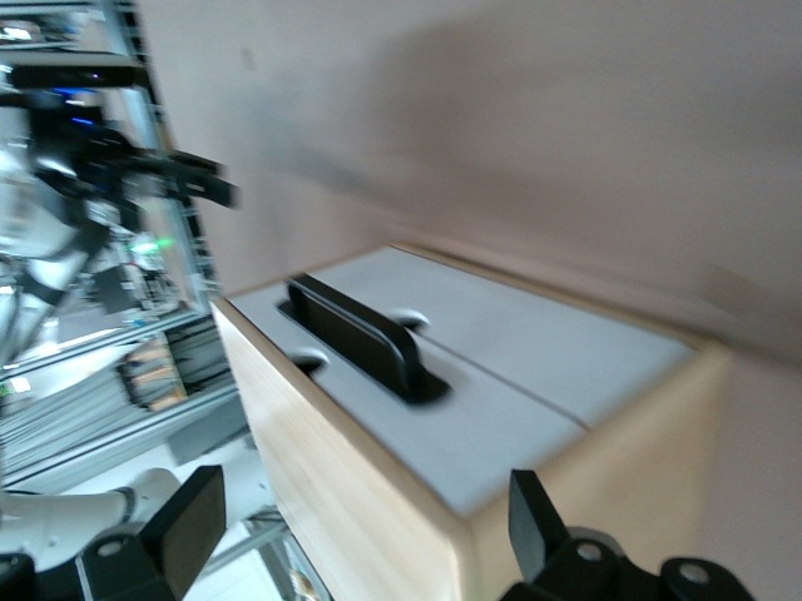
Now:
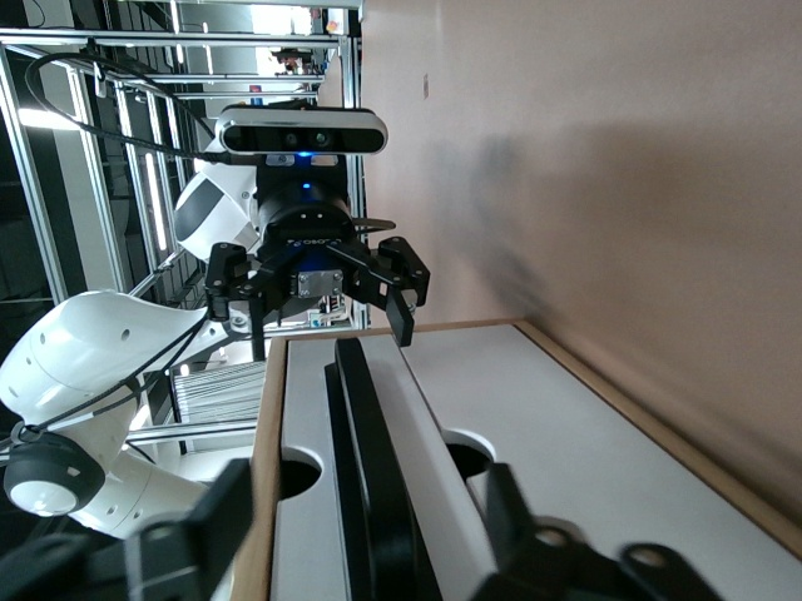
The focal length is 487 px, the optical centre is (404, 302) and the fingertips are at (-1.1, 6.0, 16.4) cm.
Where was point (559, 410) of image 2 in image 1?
[450, 286]
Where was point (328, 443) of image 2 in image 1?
[318, 343]
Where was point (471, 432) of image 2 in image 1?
[405, 310]
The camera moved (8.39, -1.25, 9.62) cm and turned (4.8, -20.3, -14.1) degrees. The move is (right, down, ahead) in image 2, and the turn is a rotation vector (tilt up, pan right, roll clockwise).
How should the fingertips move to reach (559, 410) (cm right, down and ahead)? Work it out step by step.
Same point in image 1: (450, 286)
Lens distortion: small
Corrected for the turn = (450, 286) rotated by (-4.8, 20.3, 14.1) degrees = (634, 363)
Shift in x = 634 − 559 = 75 px
Pixels from centre = 634 − 404 = 230 px
Depth = (focal length × move right − pixels from centre × move ahead) / shift = (487 × 8.39 − 230 × 9.62) / 75 = (4085.93 − 2212.6) / 75 = 1873.33 / 75 = 25.0 cm
Right of the camera = (x − centre x) × depth / focal length = (559 − 404) × 25.0 / 487 = 8.0 cm
Down from the camera = (y − centre y) × depth / focal length = (410 − 302) × 25.0 / 487 = 5.5 cm
Offset = (right, down, depth) − fingertips = (8.0, 5.5, 25.0) − (-1.1, 6.0, 16.4) = (9.1, -0.5, 8.6) cm
If I closed now, would that point be between the fingertips? no
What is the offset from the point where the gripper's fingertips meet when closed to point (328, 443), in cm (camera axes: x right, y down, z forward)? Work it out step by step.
Same point in image 1: (318, 343)
Lens distortion: small
Corrected for the turn = (318, 343) rotated by (-4.8, 20.3, 14.1) degrees = (478, 383)
Shift in x = 478 − 328 = 150 px
Pixels from centre = 478 − 404 = 74 px
Depth = (focal length × move right − pixels from centre × move ahead) / shift = (487 × 8.39 − 74 × 9.62) / 150 = (4085.93 − 711.88) / 150 = 3374.05 / 150 = 22.5 cm
Right of the camera = (x − centre x) × depth / focal length = (328 − 404) × 22.5 / 487 = -3.5 cm
Down from the camera = (y − centre y) × depth / focal length = (443 − 302) × 22.5 / 487 = 6.5 cm
Offset = (right, down, depth) − fingertips = (-3.5, 6.5, 22.5) − (-1.1, 6.0, 16.4) = (-2.4, 0.5, 6.1) cm
If I closed now, would that point be between the fingertips? no
